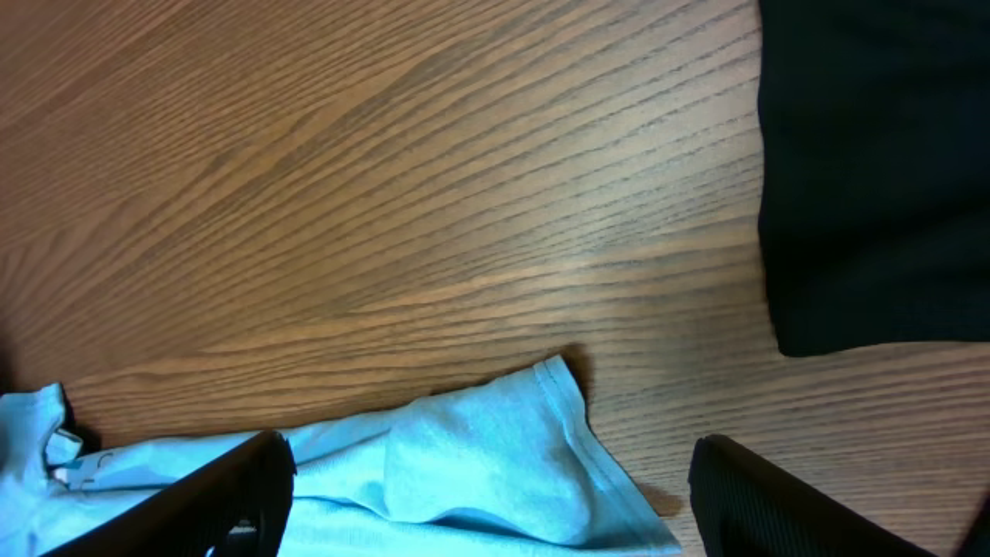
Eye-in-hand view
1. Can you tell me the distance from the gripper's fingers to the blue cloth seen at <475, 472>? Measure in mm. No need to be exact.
172
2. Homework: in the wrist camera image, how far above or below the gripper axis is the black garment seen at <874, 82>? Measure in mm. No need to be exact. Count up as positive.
+59
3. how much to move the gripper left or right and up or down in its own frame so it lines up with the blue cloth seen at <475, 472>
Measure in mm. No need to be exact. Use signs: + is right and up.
[-8, -125]
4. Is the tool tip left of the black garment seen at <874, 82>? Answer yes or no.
yes
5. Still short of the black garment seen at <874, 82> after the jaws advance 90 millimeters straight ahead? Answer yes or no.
yes
